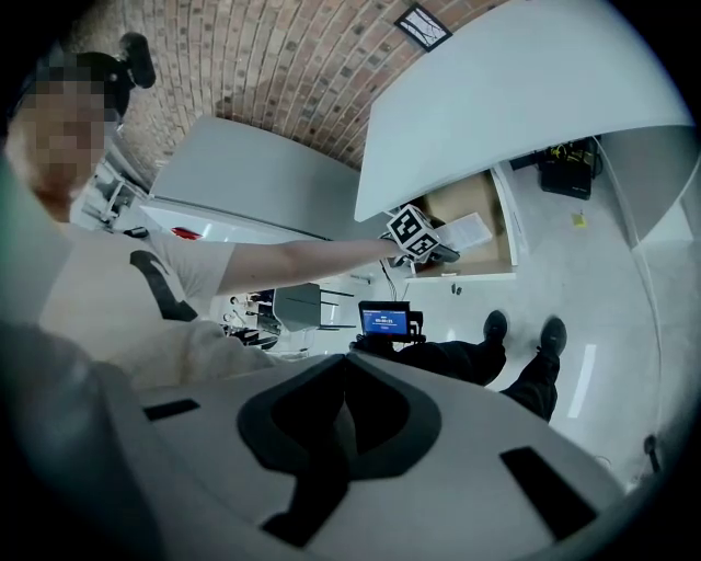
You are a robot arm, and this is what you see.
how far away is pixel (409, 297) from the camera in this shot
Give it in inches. 44.5
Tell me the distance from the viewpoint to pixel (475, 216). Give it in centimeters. 36.4
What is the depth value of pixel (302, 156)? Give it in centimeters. 74.7
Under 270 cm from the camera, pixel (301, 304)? Yes
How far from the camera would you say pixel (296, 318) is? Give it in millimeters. 1277
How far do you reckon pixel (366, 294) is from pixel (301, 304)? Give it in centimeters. 61.5
